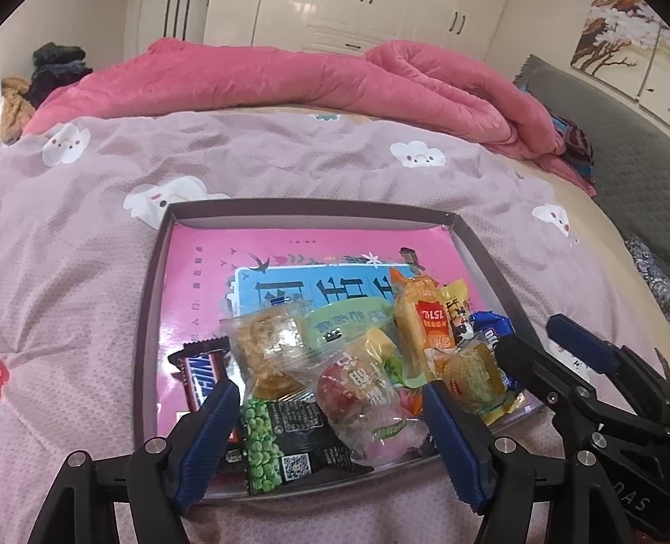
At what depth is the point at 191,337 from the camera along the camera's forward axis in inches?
7.31

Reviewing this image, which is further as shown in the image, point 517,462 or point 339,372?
point 339,372

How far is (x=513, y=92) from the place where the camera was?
28.69 inches

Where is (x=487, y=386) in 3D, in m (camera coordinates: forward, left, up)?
(0.161, -0.096, -0.069)

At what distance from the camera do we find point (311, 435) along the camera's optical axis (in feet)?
0.450

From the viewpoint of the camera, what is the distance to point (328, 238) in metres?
0.286

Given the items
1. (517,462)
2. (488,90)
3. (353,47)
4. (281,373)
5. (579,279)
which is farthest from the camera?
(353,47)

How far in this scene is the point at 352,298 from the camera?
0.241 metres

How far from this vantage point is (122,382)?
148 millimetres

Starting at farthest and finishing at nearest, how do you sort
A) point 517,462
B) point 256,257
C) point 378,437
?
point 256,257 → point 378,437 → point 517,462

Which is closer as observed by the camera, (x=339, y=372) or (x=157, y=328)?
(x=339, y=372)

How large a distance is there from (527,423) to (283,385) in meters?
0.202

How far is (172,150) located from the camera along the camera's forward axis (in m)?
0.320

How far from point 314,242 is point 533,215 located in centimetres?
39.0

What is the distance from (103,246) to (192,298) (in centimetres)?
10.3

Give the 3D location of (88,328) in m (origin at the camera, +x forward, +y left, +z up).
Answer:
(0.166, 0.184, -0.036)

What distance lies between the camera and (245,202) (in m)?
0.256

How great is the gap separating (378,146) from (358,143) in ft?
0.125

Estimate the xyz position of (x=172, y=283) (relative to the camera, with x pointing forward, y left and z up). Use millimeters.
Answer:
(207, 124, -6)

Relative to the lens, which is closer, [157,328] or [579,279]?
[157,328]

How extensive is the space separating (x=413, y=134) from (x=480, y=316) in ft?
1.283

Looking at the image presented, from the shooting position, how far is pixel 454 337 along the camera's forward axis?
203 millimetres

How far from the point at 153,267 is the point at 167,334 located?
49mm
